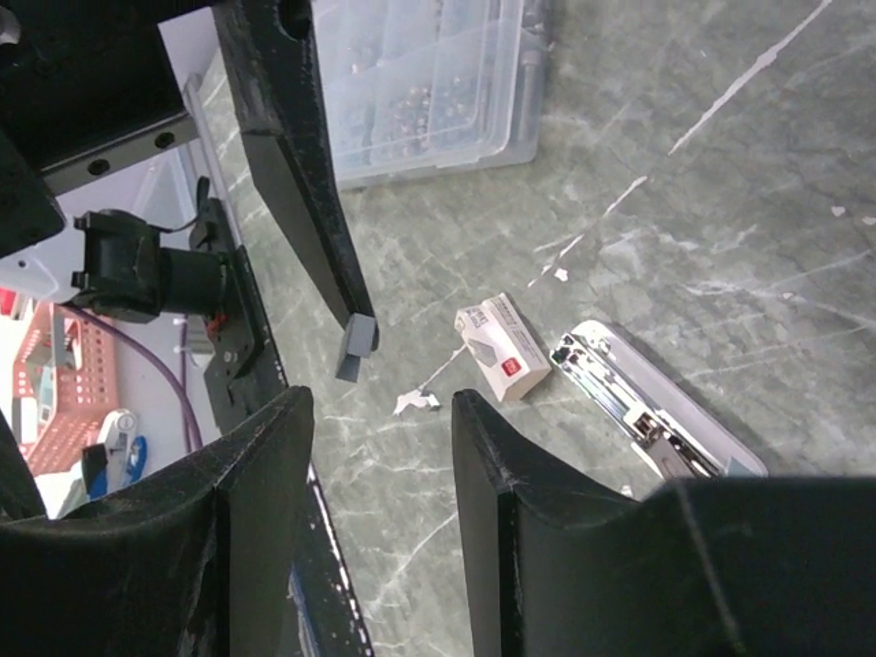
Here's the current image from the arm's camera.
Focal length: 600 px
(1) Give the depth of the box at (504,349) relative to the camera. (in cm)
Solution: Looks like 31.1 cm.
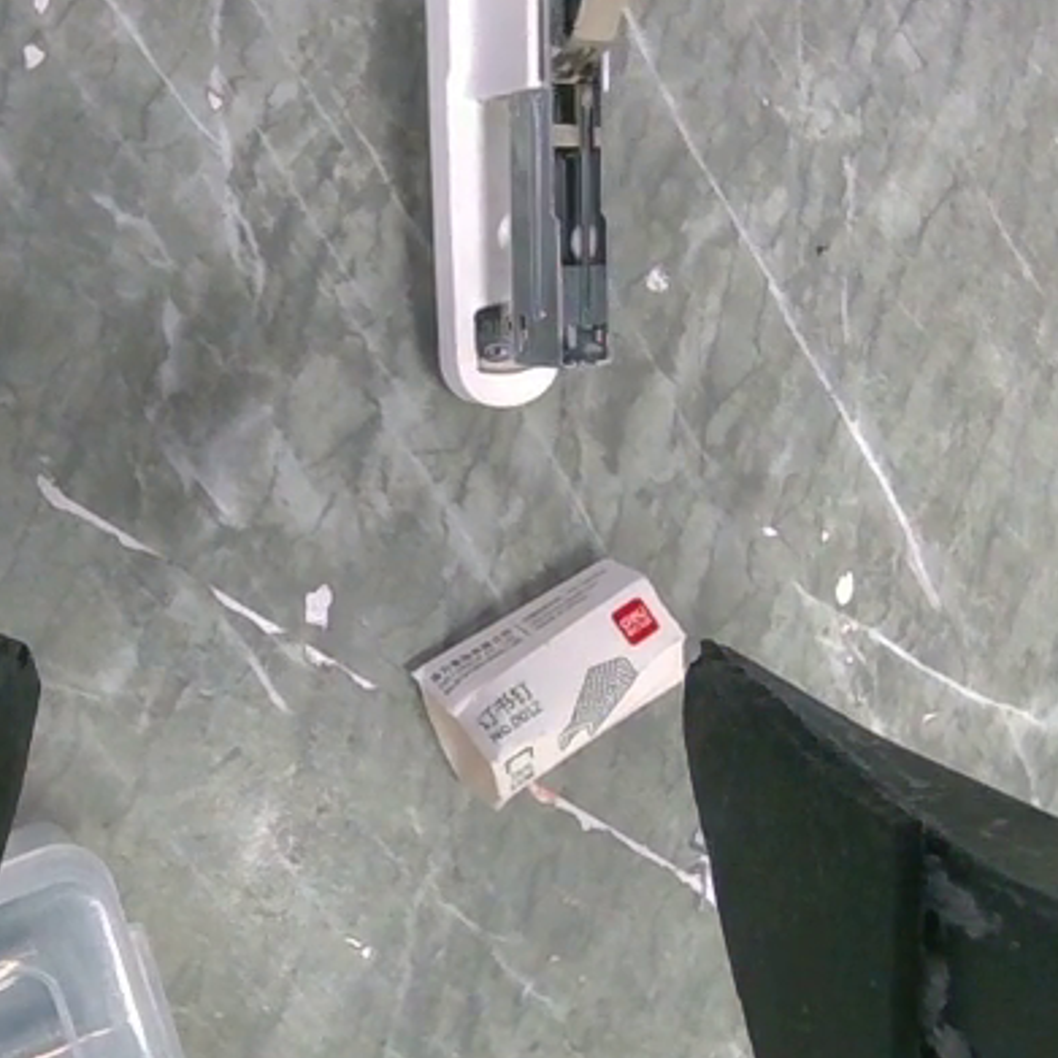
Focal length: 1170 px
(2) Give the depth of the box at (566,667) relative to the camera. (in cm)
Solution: Looks like 24.7 cm.
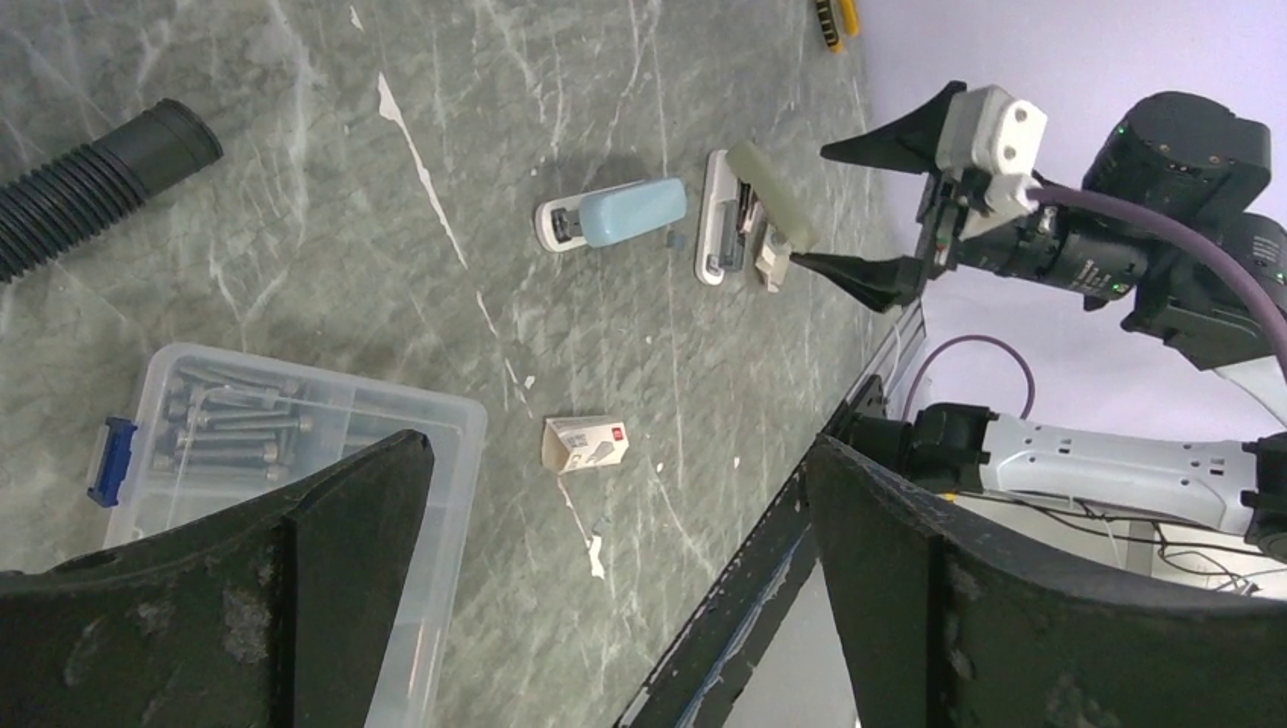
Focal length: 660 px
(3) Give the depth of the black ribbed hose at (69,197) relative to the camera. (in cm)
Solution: Looks like 20.6 cm.
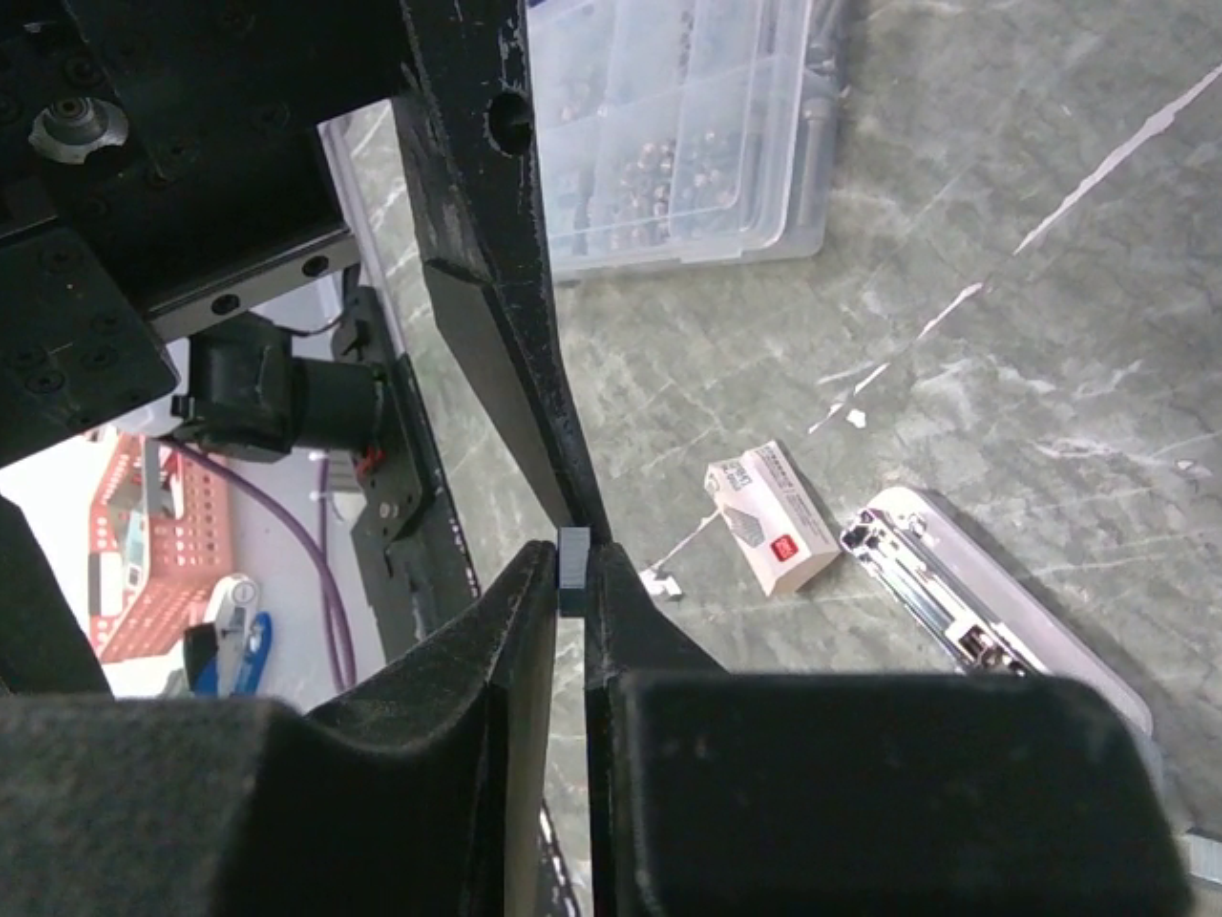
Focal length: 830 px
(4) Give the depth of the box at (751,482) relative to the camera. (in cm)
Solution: Looks like 31.8 cm.
